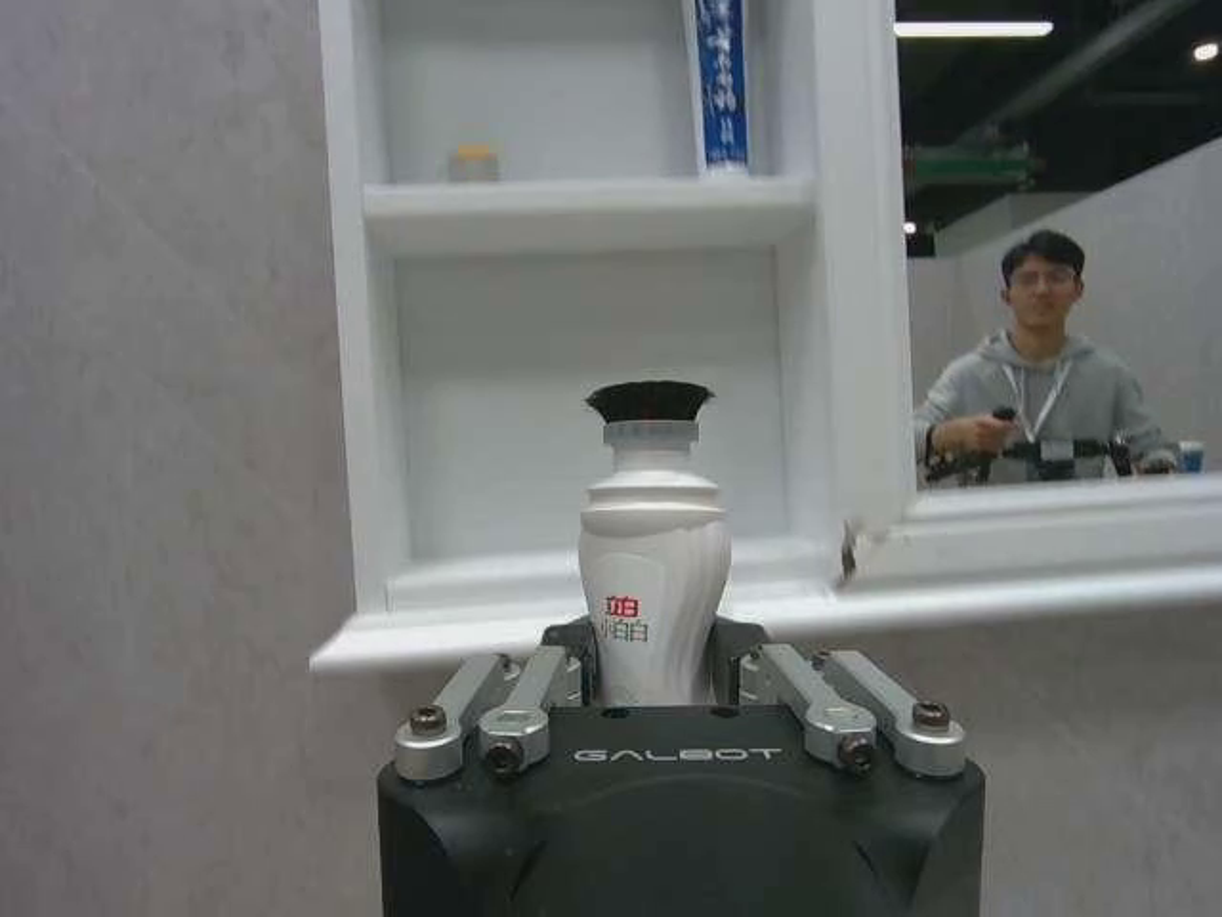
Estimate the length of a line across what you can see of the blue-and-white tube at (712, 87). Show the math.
Physical span ≈ 3.4 cm
Edges: (691, 88), (744, 87)
Span in pixels = √((744 − 691)² + (88 − 87)²) = 53 px
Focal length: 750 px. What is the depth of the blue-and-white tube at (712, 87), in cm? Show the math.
Distance = focal length × physical span ÷ span in pixels = 750 × 3.4 ÷ 53 = 48.1 cm
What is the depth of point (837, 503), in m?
0.434
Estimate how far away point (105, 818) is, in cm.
51.7
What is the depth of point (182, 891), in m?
0.523
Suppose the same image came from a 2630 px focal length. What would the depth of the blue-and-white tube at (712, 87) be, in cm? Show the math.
Distance = focal length × physical span ÷ span in pixels = 2630 × 3.4 ÷ 53 = 168.7 cm
